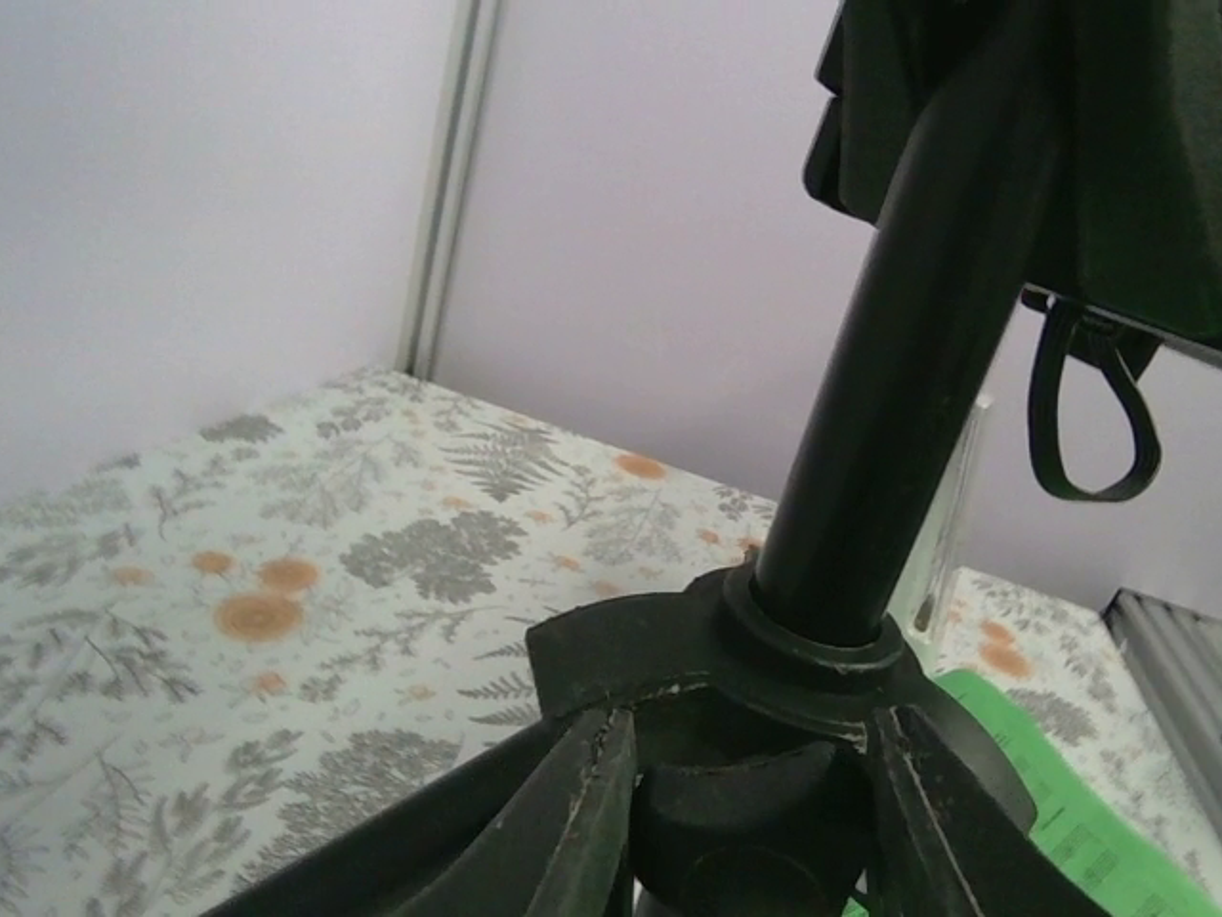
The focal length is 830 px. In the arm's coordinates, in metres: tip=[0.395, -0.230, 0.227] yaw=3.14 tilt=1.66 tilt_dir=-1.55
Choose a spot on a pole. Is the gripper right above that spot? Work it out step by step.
Pole: at (881, 440)
Where the gripper would land: (752, 755)
Offset right in the picture ≈ 0.005 m
Offset up in the picture ≈ 0.016 m
Picture right, in the arm's axes = (cos(yaw), sin(yaw)) = (cos(3.14), sin(3.14)) = (-1.000, 0.002)
Picture up, in the arm's axes = (-sin(yaw), cos(yaw)) = (-0.002, -1.000)
Move = offset right × picture right + offset up × picture up = 0.005 × (-1.000, 0.002) + 0.016 × (-0.002, -1.000) = (-0.005, -0.016) m
New position = tip + move = (0.395, -0.230) + (-0.005, -0.016) = (0.390, -0.246) m
Length of the move = √((-0.005)² + (-0.016)²) = 0.017 m
Lined up (within 0.02 m)? 0.017 < 0.02, so yes
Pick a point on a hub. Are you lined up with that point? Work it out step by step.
Hub: at (690, 660)
Where the gripper would land: (752, 755)
Offset right in the picture ≈ -0.010 m
Offset up in the picture ≈ 0.010 m
Picture right, in the arm's axes = (cos(yaw), sin(yaw)) = (cos(3.14), sin(3.14)) = (-1.000, 0.002)
Picture up, in the arm's axes = (-sin(yaw), cos(yaw)) = (-0.002, -1.000)
Move = offset right × picture right + offset up × picture up = -0.010 × (-1.000, 0.002) + 0.010 × (-0.002, -1.000) = (0.010, -0.010) m
New position = tip + move = (0.395, -0.230) + (0.010, -0.010) = (0.405, -0.240) m
Length of the move = √(0.010² + (-0.010)²) = 0.014 m
Lined up (within 0.02 m)? 0.014 < 0.02, so yes
